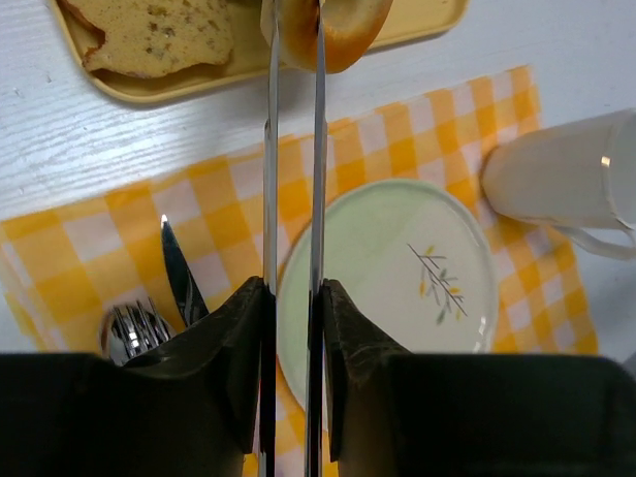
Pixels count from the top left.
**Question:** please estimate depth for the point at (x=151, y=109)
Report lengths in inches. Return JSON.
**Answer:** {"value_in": 10.1}

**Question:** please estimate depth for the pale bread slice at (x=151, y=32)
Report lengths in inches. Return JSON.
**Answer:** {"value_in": 9.1}

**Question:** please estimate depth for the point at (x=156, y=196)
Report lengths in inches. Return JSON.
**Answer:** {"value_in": 10.0}

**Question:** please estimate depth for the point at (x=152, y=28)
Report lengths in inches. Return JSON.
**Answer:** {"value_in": 9.1}

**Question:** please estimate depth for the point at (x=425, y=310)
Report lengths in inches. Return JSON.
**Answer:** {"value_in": 13.8}

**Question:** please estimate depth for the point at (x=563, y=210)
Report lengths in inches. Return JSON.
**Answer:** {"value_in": 12.1}

